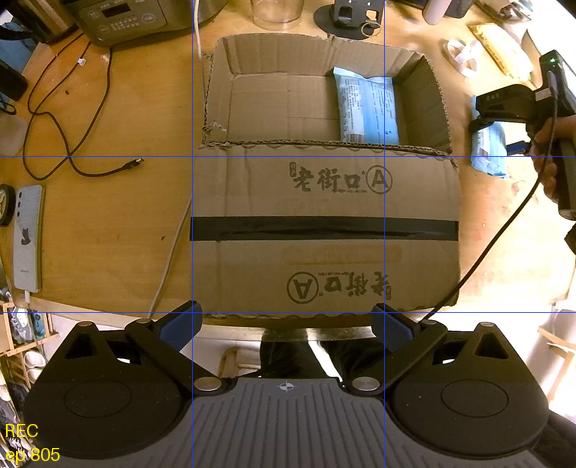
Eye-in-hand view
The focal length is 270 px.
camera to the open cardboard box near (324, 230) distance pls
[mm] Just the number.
190
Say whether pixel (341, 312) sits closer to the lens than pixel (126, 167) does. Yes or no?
Yes.
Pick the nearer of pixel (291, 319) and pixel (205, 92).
pixel (291, 319)
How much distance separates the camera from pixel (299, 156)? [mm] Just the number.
191
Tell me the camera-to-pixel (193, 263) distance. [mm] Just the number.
184
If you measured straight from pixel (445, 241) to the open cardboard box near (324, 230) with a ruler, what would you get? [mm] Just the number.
105
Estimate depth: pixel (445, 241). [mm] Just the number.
194
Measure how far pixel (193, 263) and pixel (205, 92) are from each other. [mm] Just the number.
209
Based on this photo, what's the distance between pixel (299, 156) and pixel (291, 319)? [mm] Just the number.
119
